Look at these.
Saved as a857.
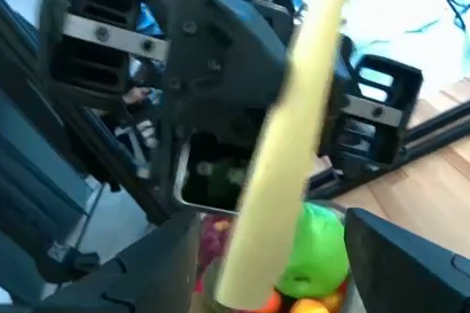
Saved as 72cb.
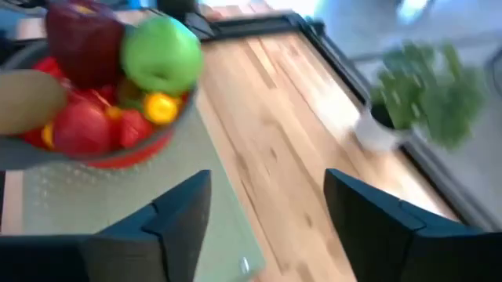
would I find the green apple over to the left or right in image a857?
right
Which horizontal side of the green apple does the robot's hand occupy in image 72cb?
right
